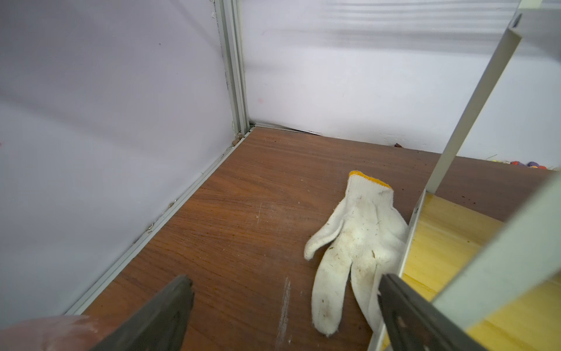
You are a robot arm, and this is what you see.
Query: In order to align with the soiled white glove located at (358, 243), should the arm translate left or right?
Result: right
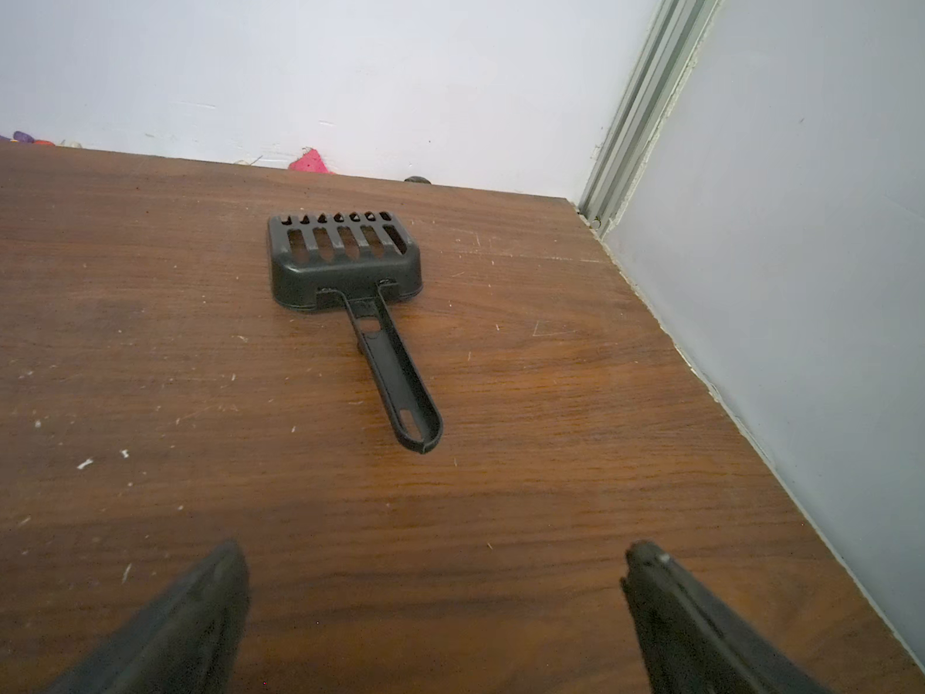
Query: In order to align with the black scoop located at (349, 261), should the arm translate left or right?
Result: left
